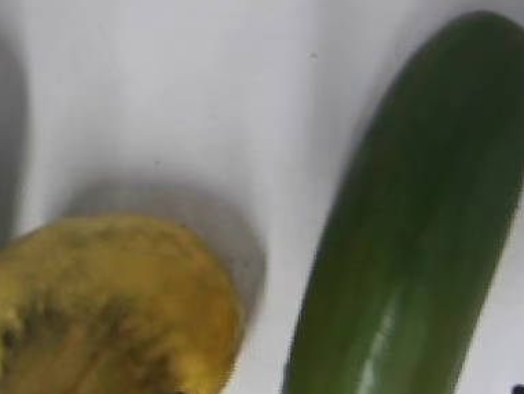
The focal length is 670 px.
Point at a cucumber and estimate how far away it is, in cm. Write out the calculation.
Location: (406, 302)
Endpoints: (306, 285), (470, 341)
Span in the image = √((470 − 306)² + (341 − 285)²) = 173 px
Actual span ≈ 4.8 cm
Depth = focal length × actual span ÷ span in the image = 670 × 4.8 ÷ 173 = 18.6 cm
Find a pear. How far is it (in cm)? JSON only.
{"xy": [105, 336], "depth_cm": 16.1}
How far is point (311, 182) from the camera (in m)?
0.211
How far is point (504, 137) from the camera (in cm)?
17.3
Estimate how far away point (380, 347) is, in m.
0.175
